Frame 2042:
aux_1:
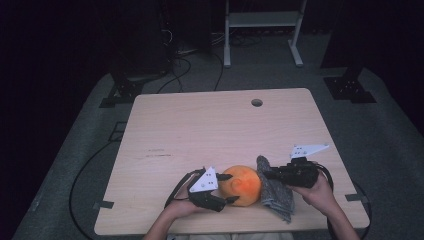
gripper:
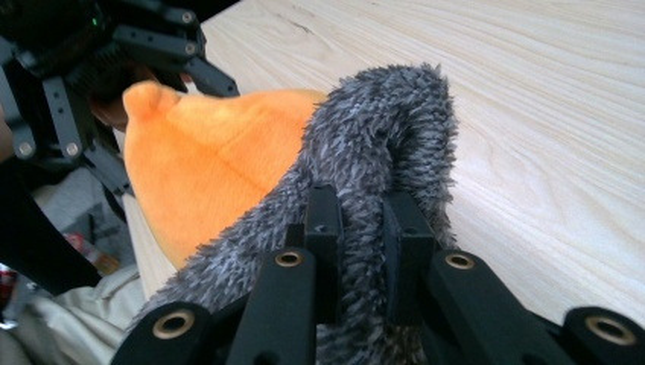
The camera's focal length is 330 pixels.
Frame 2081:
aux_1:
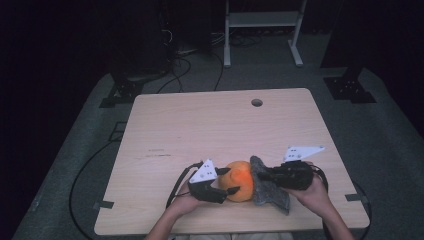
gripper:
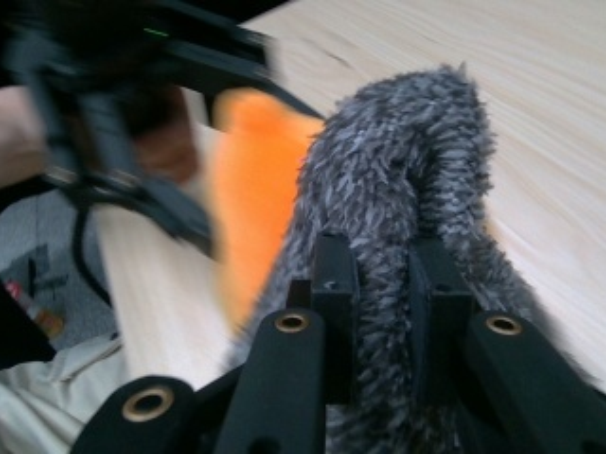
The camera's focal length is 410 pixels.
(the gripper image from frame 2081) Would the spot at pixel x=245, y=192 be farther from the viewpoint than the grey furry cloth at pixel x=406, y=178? Yes
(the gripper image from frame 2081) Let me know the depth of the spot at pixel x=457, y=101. 3.5 in
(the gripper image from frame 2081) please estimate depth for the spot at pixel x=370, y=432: 3.0 in
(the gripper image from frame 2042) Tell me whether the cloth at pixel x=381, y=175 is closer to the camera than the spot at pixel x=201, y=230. Yes
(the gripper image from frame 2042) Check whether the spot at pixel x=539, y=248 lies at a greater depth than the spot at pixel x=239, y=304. Yes
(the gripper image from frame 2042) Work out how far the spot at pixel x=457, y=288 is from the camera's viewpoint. 2.4 in
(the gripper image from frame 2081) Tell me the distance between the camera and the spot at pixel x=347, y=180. 3.5 in
